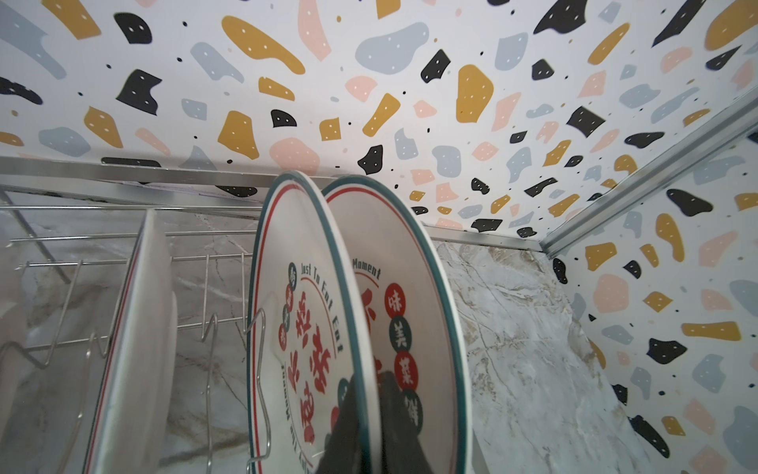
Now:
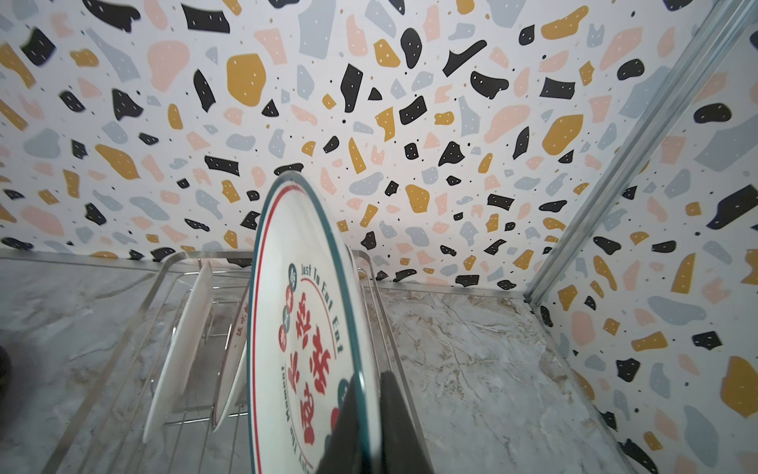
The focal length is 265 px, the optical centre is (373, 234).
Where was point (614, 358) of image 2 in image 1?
[649, 336]
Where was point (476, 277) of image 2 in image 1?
[498, 222]
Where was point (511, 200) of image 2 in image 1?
[599, 122]
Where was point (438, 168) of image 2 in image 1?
[530, 38]
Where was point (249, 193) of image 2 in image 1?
[122, 21]
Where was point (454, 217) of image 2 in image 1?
[511, 138]
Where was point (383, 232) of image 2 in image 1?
[397, 149]
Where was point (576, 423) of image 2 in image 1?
[608, 414]
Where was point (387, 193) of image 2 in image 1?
[425, 77]
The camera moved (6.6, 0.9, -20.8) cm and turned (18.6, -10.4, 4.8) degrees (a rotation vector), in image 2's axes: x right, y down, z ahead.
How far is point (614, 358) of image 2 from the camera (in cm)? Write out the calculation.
Same point in image 1: (649, 336)
Lens distortion: small, but non-square pixels can throw off triangulation
Estimated depth: about 46.5 cm
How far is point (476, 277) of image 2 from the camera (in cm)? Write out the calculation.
Same point in image 1: (498, 222)
Lens distortion: small
Corrected for the turn = (498, 222) rotated by (-18.6, 10.4, -4.8) degrees = (571, 299)
Disparity in x = 571 - 476 = 95 px
Pixels from centre = 571 - 373 = 198 px
Depth = (focal length * move right - pixels from centre * move ahead) / disparity = (265 * 6.6 - 198 * (-20.8)) / 95 = (1749 - (-4118.4)) / 95 = 5867.4 / 95 = 61.8 cm
